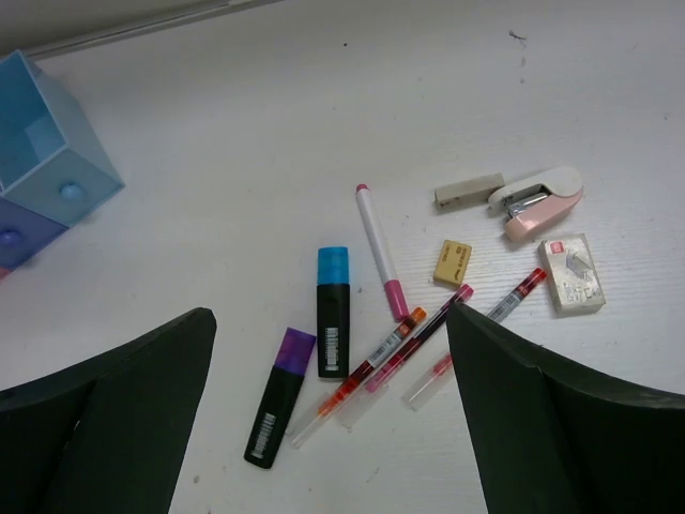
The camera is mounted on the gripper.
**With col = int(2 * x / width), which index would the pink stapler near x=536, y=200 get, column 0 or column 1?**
column 1

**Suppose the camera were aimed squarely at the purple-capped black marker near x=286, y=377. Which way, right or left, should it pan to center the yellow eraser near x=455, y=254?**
right

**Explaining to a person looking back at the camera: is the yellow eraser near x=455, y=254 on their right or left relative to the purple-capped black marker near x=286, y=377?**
left

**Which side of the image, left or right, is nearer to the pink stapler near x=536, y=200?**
right

